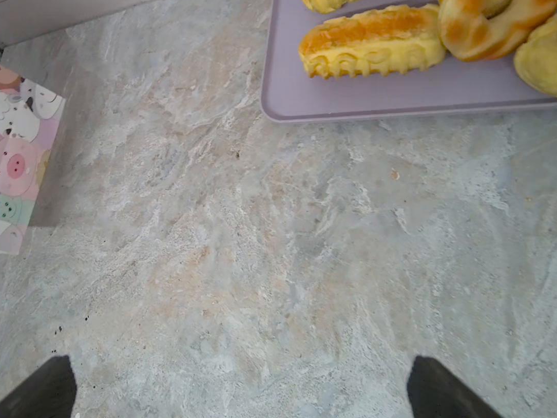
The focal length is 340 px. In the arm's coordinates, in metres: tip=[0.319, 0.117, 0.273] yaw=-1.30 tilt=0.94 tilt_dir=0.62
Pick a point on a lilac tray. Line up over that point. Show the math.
Lilac tray: pixel (299, 90)
Going straight down, the gripper lands at: (356, 346)
Offset right in the image ≈ -0.030 m
Offset up in the image ≈ 0.259 m
Image right, in the arm's axes = (cos(yaw), sin(yaw)) = (cos(-1.30), sin(-1.30)) = (0.267, -0.964)
Image up, in the arm's axes = (-sin(yaw), cos(yaw)) = (0.964, 0.267)
Move = offset right × image right + offset up × image up = -0.030 × (0.267, -0.964) + 0.259 × (0.964, 0.267) = (0.242, 0.098) m
Goal = tip + move = (0.319, 0.117) + (0.242, 0.098) = (0.561, 0.215) m
Distance to move = √(0.242² + 0.098²) = 0.261 m
Lined up before the move (within 0.02 m)? 0.261 ≥ 0.02, so no
